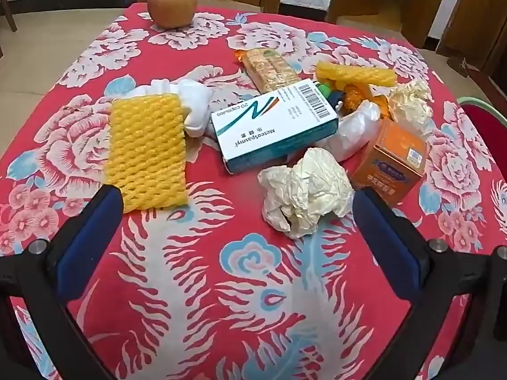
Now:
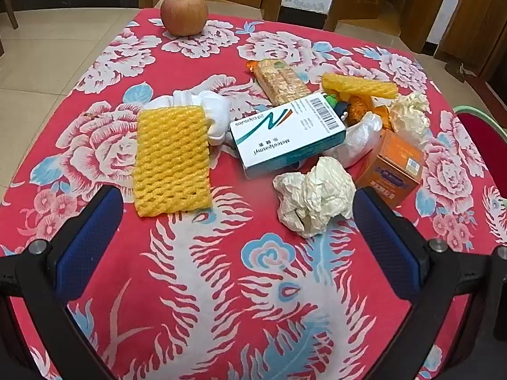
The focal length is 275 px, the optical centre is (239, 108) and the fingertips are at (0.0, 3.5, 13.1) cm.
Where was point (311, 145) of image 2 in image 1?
[299, 135]
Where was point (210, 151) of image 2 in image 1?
[188, 143]
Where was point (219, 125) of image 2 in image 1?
[196, 114]
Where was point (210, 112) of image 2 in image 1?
[186, 100]
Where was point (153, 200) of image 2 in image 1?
[125, 195]
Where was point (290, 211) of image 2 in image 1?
[275, 209]
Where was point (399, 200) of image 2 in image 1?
[400, 197]
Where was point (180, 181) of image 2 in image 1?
[154, 175]
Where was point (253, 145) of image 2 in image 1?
[234, 136]
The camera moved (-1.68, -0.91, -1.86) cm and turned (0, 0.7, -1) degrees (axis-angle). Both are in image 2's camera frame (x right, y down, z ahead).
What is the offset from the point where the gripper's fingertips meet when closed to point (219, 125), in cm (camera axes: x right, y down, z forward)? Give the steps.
Match in image 1: (196, 114)
Lens distortion: small
Without the rotation = (196, 114) rotated by (0, -0.7, 1) degrees = (192, 113)
Parallax in x = 192 - 219 = -27 px
Pixels from centre = 192 - 239 = -47 px
Depth = (focal length × move right - pixels from centre × move ahead) / parallax = (275 × (-1.68) - (-47) × (-1.86)) / (-27) = (-462 - 87.42) / (-27) = -549.42 / (-27) = 20.3 cm
Right of the camera = (x - centre x) × depth / focal length = (219 - 239) × 20.3 / 275 = -1.5 cm
Down from the camera = (y - centre y) × depth / focal length = (125 - 108) × 20.3 / 275 = 1.3 cm
From the fingertips = (right, down, depth) - fingertips = (-1.5, 1.3, 20.3) - (0.0, 3.5, 13.1) = (-1.5, -2.2, 7.2) cm
Would the fingertips close on that exact spot? no
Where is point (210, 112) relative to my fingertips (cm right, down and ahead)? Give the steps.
Match in image 1: (186, 100)
Lens distortion: small
Without the rotation = (186, 100) rotated by (0, -0.7, 1) degrees = (183, 99)
Parallax in x = 183 - 210 = -27 px
Pixels from centre = 183 - 239 = -56 px
Depth = (focal length × move right - pixels from centre × move ahead) / parallax = (275 × (-1.68) - (-56) × (-1.86)) / (-27) = (-462 - 104.16) / (-27) = -566.16 / (-27) = 21.0 cm
Right of the camera = (x - centre x) × depth / focal length = (210 - 239) × 21.0 / 275 = -2.2 cm
Down from the camera = (y - centre y) × depth / focal length = (112 - 108) × 21.0 / 275 = 0.3 cm
From the fingertips = (right, down, depth) - fingertips = (-2.2, 0.3, 21.0) - (0.0, 3.5, 13.1) = (-2.2, -3.2, 7.9) cm
Would the fingertips close on that exact spot? no
